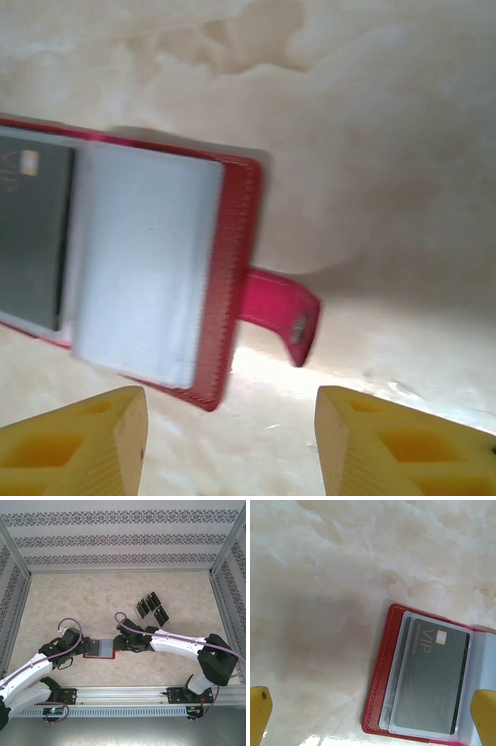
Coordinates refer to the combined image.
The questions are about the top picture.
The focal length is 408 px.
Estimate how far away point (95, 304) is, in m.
0.18
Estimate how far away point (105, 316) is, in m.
0.18
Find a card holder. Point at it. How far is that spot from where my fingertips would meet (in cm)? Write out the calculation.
Where the fingertips would meet: at (231, 406), depth ≈ 9.3 cm
Card holder: at (230, 269), depth ≈ 15.7 cm
Ahead = object depth - fingertip depth = 15.7 - 9.3 = 6.4 cm
Right of the fingertips ≈ 0.0 cm
Down from the fingertips ≈ -2.9 cm
Straight-line distance = sqrt(ahead^2 + right^2 + down^2) = sqrt(6.4^2 + 0.0^2 + (-2.9)^2) = 7.0 cm
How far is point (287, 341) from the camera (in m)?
0.15
